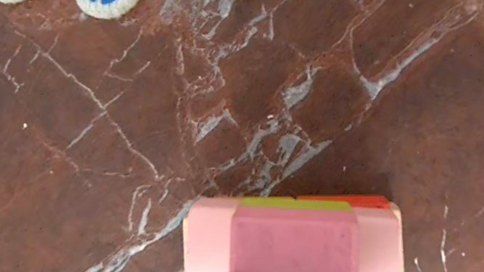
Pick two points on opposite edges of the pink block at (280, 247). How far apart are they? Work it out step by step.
Real size: about 2.9 cm
Edge pixels: (229, 245), (358, 251)
Apparent size = sqrt((358 - 229)^2 + (251 - 245)^2) = 129 px
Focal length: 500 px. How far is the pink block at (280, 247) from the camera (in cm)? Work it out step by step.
Depth = focal length * real size / apparent size = 500 * 2.9 / 129 = 11.2 cm
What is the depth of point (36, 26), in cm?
19.3
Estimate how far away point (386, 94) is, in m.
0.184
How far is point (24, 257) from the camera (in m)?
0.188
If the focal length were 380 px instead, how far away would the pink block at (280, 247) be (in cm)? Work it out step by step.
Depth = focal length * real size / apparent size = 380 * 2.9 / 129 = 8.5 cm
